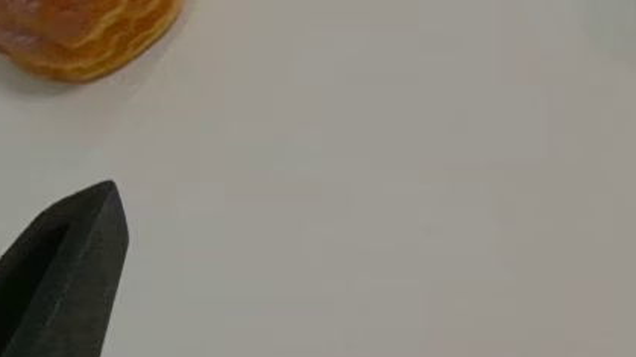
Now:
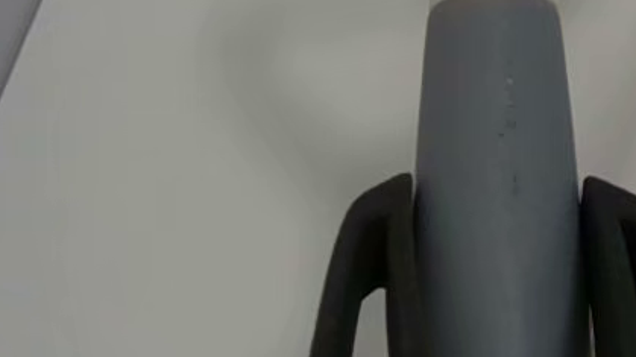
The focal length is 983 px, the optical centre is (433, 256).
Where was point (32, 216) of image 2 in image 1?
out of view
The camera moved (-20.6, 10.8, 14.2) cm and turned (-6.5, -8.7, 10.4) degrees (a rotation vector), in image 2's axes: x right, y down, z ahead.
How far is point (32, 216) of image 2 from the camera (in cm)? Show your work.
Match in image 1: out of view, so can't triangulate
Depth ≈ 23.9 cm
